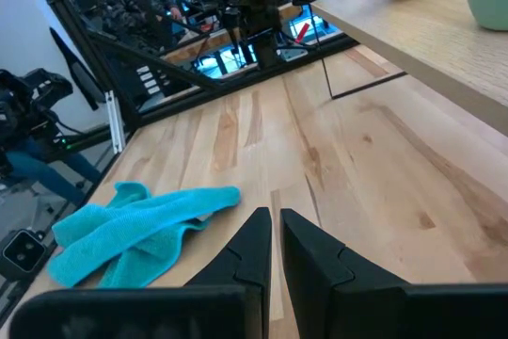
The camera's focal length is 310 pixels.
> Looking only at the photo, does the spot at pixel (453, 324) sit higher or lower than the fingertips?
lower
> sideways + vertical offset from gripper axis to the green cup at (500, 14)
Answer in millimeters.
right by 100 mm and up by 73 mm
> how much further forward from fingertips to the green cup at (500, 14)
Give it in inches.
2.2 in
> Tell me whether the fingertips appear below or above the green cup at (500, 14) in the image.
below
